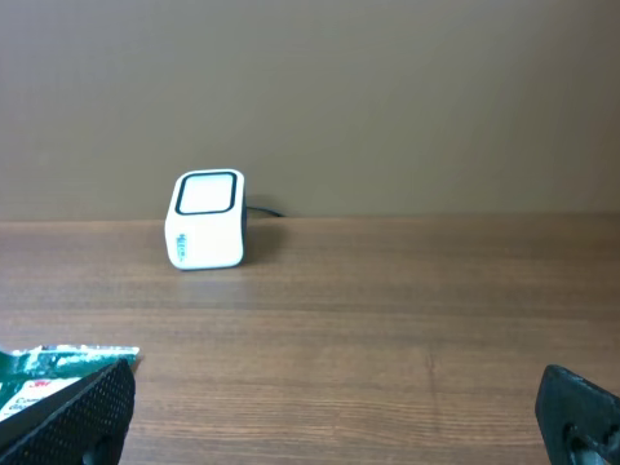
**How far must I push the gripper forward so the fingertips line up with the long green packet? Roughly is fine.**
Around 19 centimeters.

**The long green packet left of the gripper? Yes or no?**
Yes.

